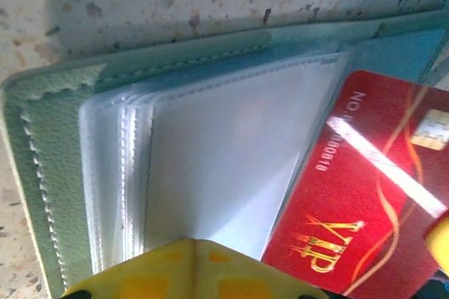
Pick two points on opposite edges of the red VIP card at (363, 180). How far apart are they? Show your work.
Actual size ≈ 4.4 cm
Edge pixels: (307, 158), (443, 212)
Size in the image = √((443 - 307)² + (212 - 158)²) = 146 px
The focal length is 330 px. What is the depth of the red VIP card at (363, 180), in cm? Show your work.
Distance = focal length · actual size / size in the image = 330 · 4.4 / 146 = 9.9 cm
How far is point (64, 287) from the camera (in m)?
0.085
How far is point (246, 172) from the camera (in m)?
0.092
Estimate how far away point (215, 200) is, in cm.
9.0
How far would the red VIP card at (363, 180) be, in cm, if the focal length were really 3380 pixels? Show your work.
Distance = focal length · actual size / size in the image = 3380 · 4.4 / 146 = 101.9 cm
